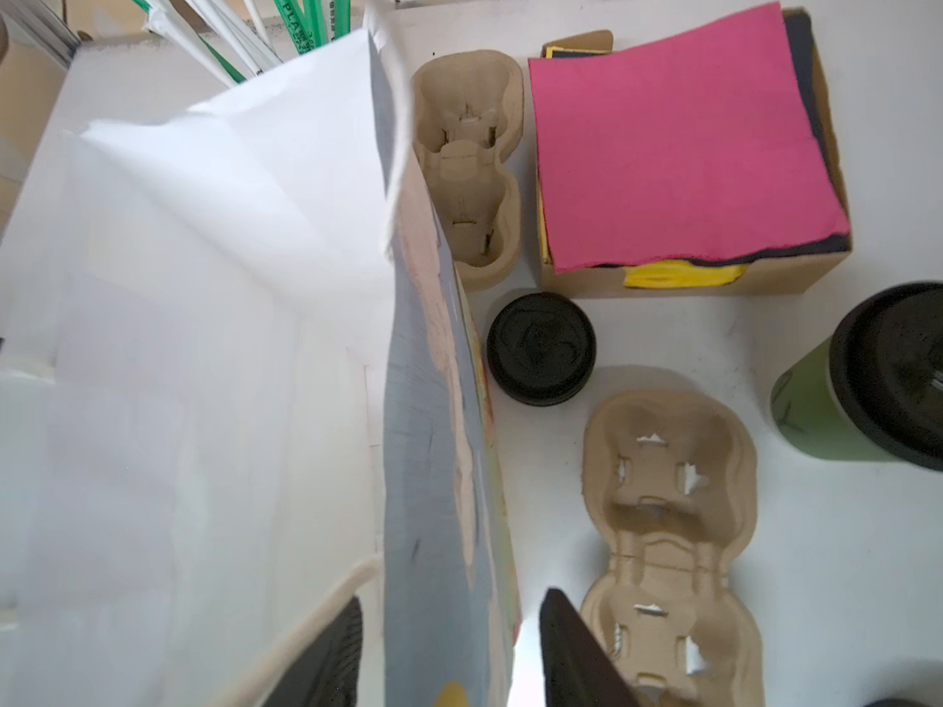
How wide is the loose black lid, for grasping purposes? Use cm. Just the number.

8.8

Which is at a greater distance from the camera, the loose black lid or the takeout coffee?

loose black lid

Report the depth value at the pulp cup carrier. Use cm. Just the number.

31.3

Please determine how far apart the loose black lid seen at (542, 347) and the takeout coffee seen at (911, 387) are. Use cm. Just the number.

20.1

Find the depth of the napkin box. Use cm. Just the number.

31.8

